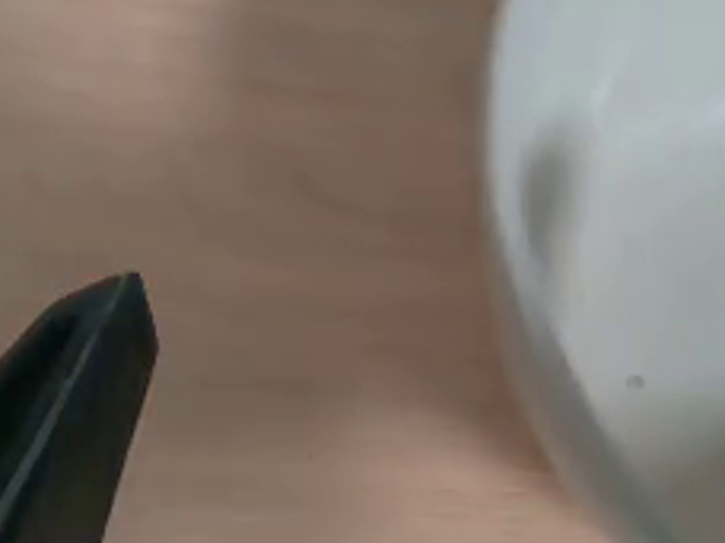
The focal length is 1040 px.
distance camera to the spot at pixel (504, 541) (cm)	15.7
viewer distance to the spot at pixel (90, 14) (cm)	18.4
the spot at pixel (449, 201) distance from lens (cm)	17.9
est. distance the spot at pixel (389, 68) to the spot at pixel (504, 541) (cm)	8.5
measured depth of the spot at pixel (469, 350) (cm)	16.8
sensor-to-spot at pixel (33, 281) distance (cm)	16.4
